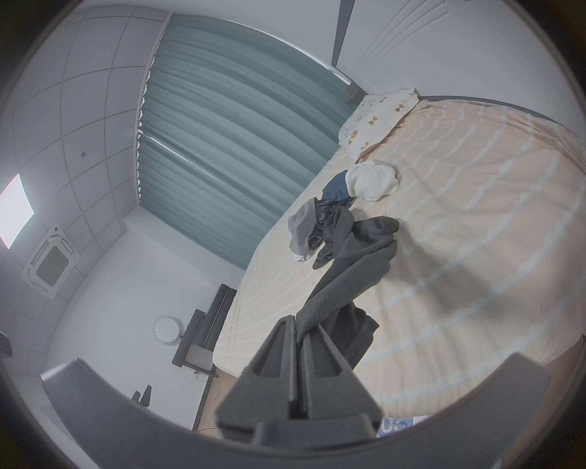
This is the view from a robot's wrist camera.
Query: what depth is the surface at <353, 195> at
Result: Close to 482 millimeters.
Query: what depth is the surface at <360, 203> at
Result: Close to 517 millimeters.
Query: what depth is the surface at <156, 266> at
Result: Close to 2476 millimeters.
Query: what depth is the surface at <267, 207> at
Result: Close to 2076 millimeters.
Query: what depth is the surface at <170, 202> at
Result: Close to 2304 millimeters.
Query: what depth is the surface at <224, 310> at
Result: Close to 2556 millimeters.
